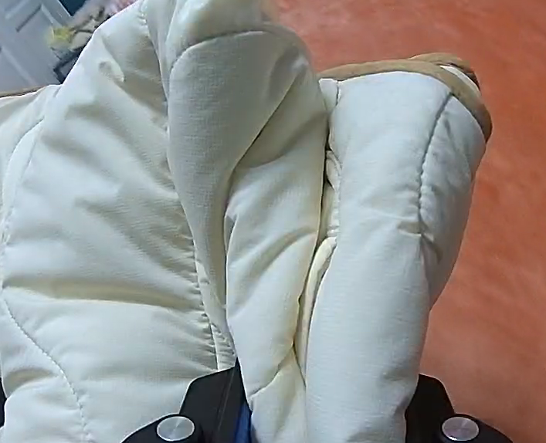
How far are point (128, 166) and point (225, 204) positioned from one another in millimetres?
30

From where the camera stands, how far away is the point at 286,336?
0.296ft

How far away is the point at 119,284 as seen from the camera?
11.5cm

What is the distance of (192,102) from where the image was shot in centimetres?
9.3

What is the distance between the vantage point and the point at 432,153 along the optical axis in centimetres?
9.2

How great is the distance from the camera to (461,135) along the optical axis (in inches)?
3.78

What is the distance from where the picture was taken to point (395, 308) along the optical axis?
0.273ft

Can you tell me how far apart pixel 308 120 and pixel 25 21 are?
2199mm

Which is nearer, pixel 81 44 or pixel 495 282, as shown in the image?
pixel 495 282

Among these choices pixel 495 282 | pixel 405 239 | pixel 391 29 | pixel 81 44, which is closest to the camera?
pixel 405 239

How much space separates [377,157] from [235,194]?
0.101ft

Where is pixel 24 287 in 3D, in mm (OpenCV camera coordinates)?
(-70, 18, 121)

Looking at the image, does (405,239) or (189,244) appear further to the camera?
(189,244)

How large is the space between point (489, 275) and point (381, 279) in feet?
0.876

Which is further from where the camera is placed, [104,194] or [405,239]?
[104,194]

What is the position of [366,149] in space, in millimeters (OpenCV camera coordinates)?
(19, -15, 98)

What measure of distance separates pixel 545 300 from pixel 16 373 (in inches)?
11.79

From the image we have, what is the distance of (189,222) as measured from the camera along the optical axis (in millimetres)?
107

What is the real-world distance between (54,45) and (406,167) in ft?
7.274

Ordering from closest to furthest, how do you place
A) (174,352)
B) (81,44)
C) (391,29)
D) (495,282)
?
(174,352) < (495,282) < (391,29) < (81,44)

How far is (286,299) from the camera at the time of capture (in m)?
0.093

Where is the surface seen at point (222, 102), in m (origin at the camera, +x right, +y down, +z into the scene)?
(-0.010, -0.023, 0.093)

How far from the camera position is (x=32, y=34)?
1814 mm
